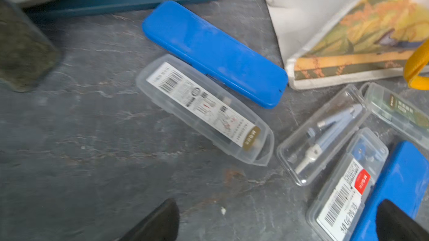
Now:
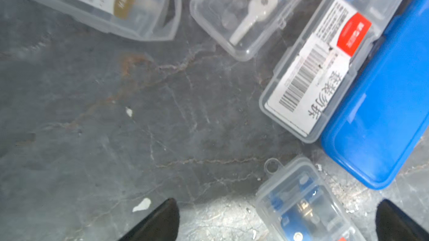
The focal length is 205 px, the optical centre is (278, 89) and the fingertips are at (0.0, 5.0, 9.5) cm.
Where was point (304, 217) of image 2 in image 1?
out of view
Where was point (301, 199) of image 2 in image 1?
out of view
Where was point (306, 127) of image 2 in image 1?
[339, 239]
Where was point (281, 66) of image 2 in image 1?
[324, 194]
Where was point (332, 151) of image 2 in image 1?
out of view
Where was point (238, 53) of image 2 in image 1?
[299, 181]
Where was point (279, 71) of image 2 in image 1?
[323, 197]
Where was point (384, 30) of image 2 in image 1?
[376, 181]
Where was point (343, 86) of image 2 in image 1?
[358, 212]
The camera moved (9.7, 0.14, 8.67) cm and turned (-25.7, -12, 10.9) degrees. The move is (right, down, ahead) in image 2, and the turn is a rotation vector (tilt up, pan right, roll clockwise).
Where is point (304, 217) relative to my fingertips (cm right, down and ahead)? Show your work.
Same point in image 1: out of view, so can't triangulate
Depth: about 11.8 cm
Right of the camera: about 1.5 cm
Down from the camera: about 6.9 cm
Offset = (right, down, depth) - fingertips = (1.5, 6.9, 11.8) - (0.0, 5.0, 9.5) = (1.5, 1.9, 2.3) cm
Would closing now pinch that exact spot? no
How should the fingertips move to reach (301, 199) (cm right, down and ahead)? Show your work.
Same point in image 1: out of view, so can't triangulate
Depth: about 11.8 cm
Right of the camera: about 1.3 cm
Down from the camera: about 5.9 cm
Offset = (right, down, depth) - fingertips = (1.3, 5.9, 11.8) - (0.0, 5.0, 9.5) = (1.3, 0.9, 2.3) cm
Would closing now pinch that exact spot? no
